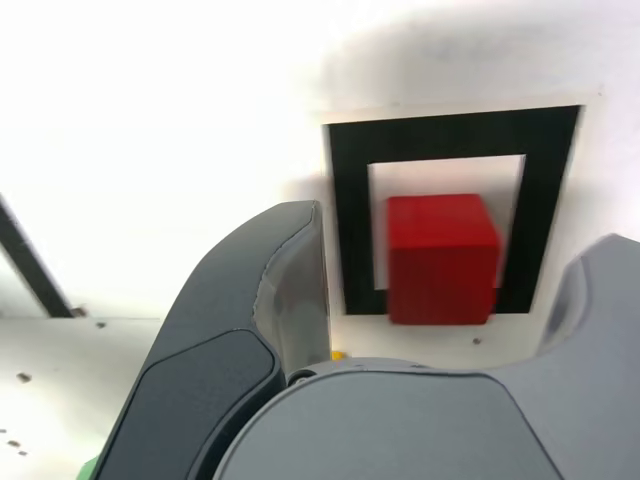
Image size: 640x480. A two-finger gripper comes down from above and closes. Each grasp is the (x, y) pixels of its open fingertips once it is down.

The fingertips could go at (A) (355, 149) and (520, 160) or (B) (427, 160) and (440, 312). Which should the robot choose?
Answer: B

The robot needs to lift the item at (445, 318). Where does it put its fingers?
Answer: [[359, 247], [504, 244]]

